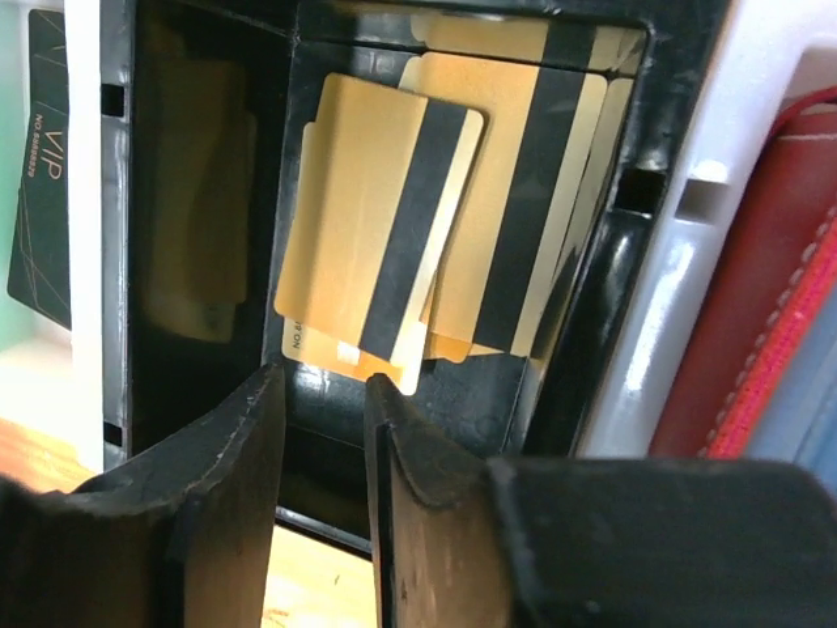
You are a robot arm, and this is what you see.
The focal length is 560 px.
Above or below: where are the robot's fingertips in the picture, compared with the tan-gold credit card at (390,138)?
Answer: Below.
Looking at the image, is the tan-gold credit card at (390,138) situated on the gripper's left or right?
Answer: Right.
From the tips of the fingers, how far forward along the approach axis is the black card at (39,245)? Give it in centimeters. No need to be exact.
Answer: 8cm.
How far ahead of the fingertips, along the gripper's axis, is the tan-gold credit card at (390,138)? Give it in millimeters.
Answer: 73mm.
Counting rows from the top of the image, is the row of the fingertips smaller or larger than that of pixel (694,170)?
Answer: Larger.
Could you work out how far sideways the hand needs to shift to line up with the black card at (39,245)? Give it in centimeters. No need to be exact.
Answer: Left: 12cm.
